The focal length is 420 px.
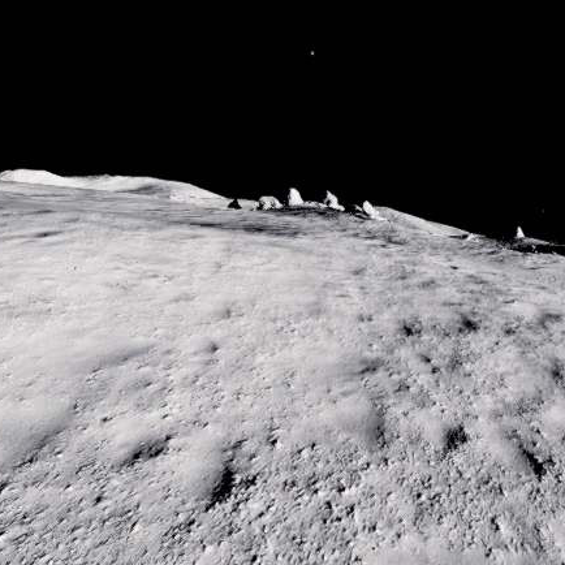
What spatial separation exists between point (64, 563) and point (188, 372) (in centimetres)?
294

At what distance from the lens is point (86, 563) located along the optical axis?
13.6ft

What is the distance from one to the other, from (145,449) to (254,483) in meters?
1.38

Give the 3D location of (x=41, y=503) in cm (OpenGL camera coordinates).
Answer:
(-228, -209, -467)

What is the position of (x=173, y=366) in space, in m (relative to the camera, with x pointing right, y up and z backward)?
(-1.63, -1.26, -6.96)

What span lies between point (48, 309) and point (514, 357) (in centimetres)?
932

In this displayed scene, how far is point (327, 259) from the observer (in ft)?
46.8

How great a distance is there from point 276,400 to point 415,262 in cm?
1389

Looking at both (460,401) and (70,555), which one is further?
(460,401)

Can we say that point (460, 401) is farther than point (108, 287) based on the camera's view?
No

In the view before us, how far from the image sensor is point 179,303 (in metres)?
9.01

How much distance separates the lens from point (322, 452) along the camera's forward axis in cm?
555

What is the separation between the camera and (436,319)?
10.6 m

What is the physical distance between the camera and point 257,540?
173 inches

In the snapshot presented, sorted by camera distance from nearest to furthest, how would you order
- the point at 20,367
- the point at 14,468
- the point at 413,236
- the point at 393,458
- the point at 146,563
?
the point at 146,563 < the point at 14,468 < the point at 393,458 < the point at 20,367 < the point at 413,236

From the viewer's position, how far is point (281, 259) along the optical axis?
515 inches

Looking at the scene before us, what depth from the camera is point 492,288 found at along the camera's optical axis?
15587mm

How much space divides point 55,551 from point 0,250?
7.48 metres

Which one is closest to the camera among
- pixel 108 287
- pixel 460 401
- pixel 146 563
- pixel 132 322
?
pixel 146 563

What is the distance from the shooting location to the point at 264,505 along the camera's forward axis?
4764 mm

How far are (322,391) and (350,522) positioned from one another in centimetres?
236

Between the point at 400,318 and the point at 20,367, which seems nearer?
the point at 20,367

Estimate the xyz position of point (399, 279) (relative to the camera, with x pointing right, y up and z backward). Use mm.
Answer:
(4060, 125, -14056)
